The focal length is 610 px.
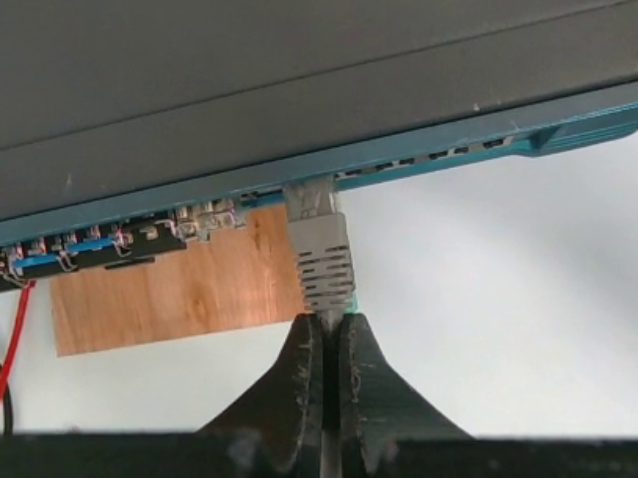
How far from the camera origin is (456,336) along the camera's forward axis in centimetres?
42.6

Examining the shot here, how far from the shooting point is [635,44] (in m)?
0.121

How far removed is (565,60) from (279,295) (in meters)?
0.331

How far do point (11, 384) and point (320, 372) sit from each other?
0.439m

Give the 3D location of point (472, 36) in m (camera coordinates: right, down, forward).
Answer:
(0.032, -0.042, 0.127)

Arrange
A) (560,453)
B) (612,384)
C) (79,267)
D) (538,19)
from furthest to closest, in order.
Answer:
(612,384) → (79,267) → (538,19) → (560,453)

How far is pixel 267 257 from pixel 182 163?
30.6 cm

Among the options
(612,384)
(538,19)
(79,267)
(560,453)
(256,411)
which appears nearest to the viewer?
(560,453)

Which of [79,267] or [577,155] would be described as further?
[577,155]

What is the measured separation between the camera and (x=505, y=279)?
1.394ft

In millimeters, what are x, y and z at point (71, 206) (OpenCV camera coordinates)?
(-56, -7, 140)

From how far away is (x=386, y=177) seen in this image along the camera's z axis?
0.554 ft

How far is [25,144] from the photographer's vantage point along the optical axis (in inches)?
5.60

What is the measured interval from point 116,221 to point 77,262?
0.017 m

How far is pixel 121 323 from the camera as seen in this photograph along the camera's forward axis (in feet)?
1.477

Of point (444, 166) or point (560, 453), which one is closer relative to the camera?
point (560, 453)

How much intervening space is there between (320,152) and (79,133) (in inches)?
2.17

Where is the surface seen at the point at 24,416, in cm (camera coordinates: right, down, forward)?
(-22.2, 13.4, 46.3)

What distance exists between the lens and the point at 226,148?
13.4cm

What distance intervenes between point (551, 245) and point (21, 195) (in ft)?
1.194

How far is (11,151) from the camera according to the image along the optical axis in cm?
14.2

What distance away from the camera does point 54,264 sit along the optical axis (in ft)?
0.496

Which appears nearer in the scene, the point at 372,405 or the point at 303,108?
the point at 372,405
